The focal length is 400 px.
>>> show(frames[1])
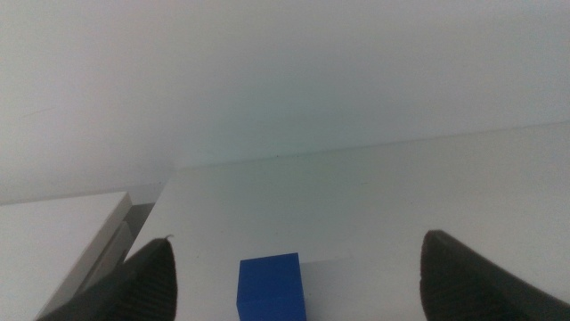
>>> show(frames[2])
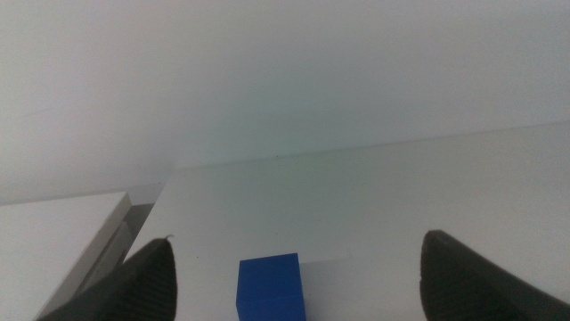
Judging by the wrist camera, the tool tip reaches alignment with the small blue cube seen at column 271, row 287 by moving down.
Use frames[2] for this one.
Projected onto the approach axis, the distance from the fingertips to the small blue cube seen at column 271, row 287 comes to 6.0 in.
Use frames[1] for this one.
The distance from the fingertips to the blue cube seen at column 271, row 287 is 8.1 in.
